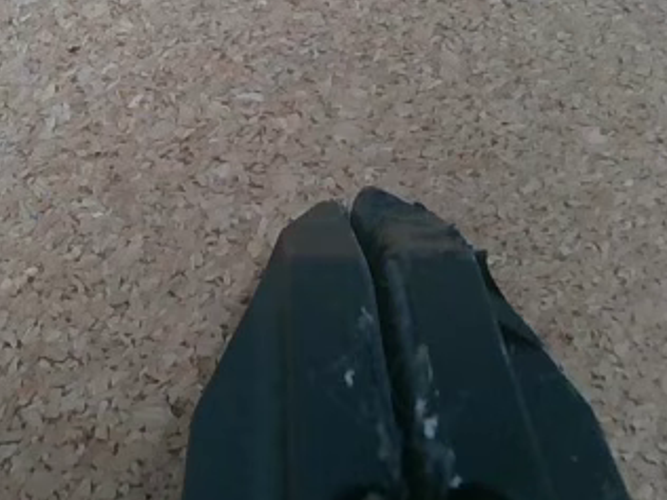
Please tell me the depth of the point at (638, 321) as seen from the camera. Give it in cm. 10.5 cm.
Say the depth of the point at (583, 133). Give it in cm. 11.9 cm.
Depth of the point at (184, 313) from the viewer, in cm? 9.9 cm.
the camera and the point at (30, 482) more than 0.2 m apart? No.
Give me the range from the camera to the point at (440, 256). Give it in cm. 8.2 cm.
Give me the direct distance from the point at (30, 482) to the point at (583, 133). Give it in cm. 8.4 cm.
